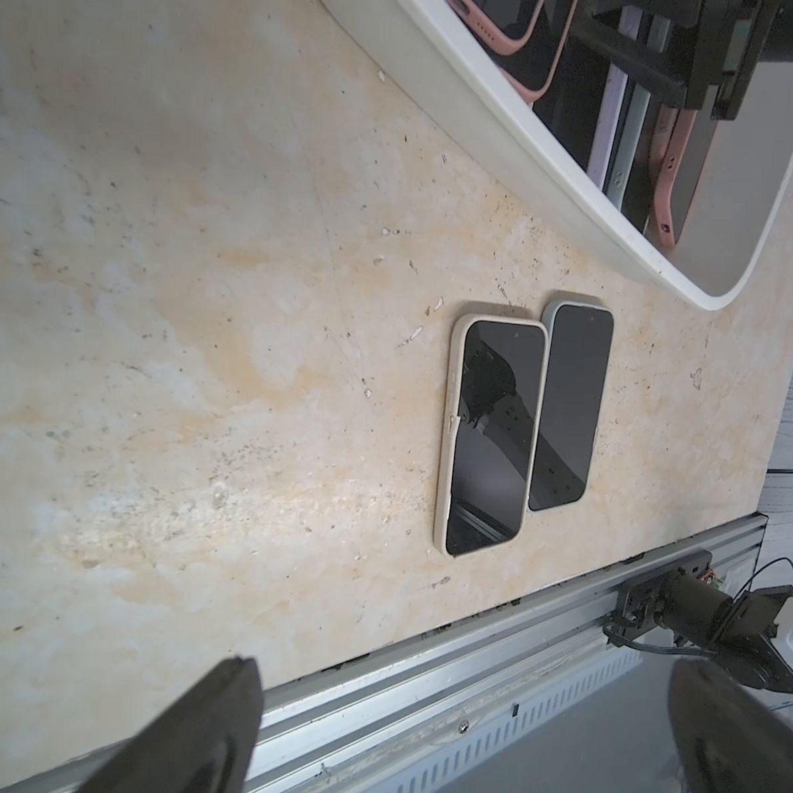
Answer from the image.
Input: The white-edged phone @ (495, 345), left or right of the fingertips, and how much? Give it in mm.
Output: right 29 millimeters
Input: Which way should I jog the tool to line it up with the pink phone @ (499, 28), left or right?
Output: right
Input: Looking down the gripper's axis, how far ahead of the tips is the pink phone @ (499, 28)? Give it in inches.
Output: 8.4 inches
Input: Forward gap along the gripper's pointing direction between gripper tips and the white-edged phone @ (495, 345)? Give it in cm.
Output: 20.2 centimeters
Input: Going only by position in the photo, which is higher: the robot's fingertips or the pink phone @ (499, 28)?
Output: the pink phone @ (499, 28)
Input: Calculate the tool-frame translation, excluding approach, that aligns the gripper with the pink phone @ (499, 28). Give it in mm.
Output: right 25 millimeters; up 150 millimeters
